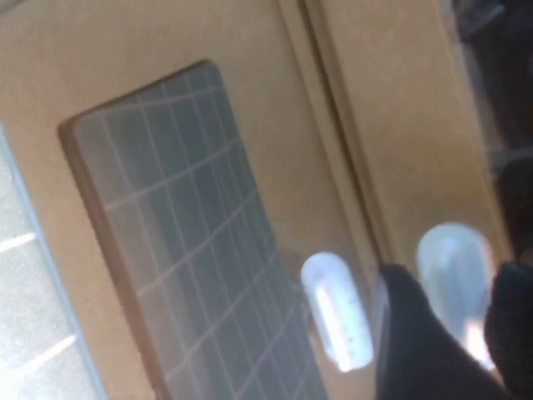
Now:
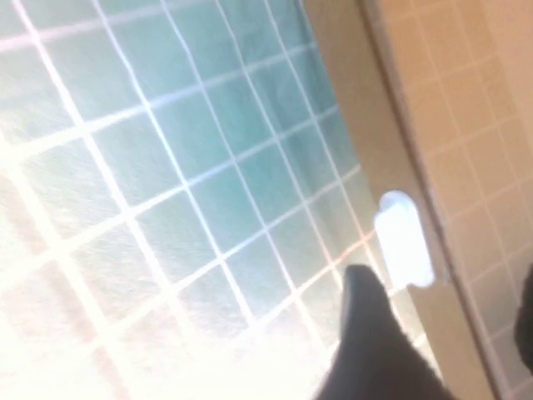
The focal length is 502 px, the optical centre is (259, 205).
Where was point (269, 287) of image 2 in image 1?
out of view
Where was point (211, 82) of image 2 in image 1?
out of view
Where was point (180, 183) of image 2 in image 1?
out of view
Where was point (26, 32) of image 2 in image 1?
out of view
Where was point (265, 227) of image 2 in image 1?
out of view
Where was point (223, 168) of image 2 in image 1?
out of view
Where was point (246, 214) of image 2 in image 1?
out of view
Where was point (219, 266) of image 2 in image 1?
out of view
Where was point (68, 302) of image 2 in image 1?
out of view
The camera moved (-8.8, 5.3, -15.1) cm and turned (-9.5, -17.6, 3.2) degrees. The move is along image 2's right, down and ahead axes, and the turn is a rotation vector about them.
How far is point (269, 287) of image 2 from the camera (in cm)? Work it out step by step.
Match in image 1: out of view, so can't triangulate
Depth by eye ≈ 31.7 cm
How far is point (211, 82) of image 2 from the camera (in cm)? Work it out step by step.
Match in image 1: out of view, so can't triangulate
Depth by eye ≈ 31.1 cm
